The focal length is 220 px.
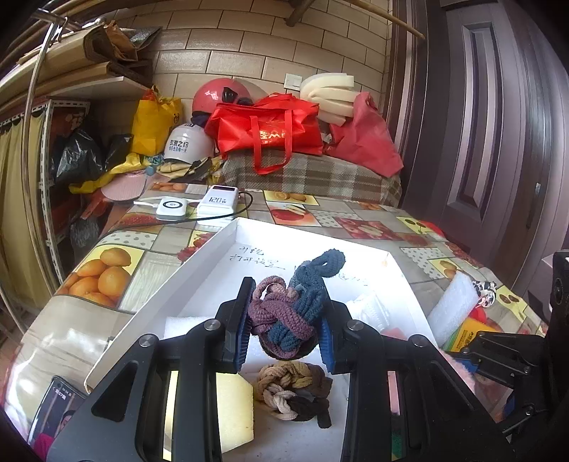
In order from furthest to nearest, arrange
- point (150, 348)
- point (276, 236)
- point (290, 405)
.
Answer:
point (276, 236), point (290, 405), point (150, 348)

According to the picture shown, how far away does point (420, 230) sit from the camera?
586 millimetres

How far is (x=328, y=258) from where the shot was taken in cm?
9.9

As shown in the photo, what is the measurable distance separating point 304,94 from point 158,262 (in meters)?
0.816

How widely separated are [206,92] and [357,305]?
87.0 centimetres

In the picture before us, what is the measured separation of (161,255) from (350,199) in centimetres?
72.3

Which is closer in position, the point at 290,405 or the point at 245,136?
the point at 290,405

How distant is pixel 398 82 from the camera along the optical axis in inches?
31.22

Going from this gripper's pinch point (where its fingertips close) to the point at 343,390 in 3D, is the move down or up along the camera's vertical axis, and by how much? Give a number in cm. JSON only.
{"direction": "down", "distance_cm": 9.5}

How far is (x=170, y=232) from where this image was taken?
0.328 meters

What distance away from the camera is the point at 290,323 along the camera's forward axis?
0.078 meters

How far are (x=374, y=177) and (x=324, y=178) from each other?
0.207 meters

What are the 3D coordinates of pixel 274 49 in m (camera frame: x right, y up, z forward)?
(-0.036, 0.912, 0.813)

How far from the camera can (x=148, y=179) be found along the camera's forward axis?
646 millimetres

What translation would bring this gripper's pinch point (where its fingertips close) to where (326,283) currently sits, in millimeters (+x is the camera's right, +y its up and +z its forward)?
(61, -34, 153)

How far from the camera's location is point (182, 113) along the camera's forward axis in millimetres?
862

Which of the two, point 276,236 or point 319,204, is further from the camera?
point 319,204

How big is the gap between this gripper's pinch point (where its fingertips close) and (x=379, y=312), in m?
0.121

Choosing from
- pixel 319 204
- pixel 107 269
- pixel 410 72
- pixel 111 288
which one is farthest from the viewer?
pixel 410 72

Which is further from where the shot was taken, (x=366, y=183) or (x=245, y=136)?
(x=366, y=183)

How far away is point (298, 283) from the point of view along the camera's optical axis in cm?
9.4

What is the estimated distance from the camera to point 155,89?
708 millimetres

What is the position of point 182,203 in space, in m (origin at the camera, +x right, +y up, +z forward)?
(-0.203, 0.059, 0.416)

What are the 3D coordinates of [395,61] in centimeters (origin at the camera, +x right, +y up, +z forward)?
(60.1, 90.4, 77.1)

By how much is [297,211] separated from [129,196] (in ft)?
1.862

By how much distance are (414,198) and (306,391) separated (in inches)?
39.16

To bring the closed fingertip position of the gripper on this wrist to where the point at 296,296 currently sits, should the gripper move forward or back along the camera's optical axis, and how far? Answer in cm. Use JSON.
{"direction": "back", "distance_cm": 4.2}
